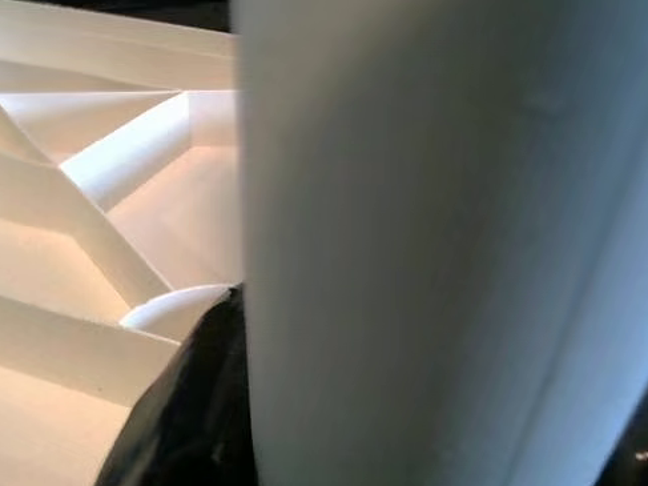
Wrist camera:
### i need the depth for point (343, 51)
I need it in cm. Tell me briefly.
Maybe 4.2cm.

### i need the depth for point (618, 477)
I need it in cm. Tell me briefly.
Maybe 5.6cm.

### i need the depth for point (285, 51)
I need it in cm. Tell me briefly.
Maybe 4.6cm.

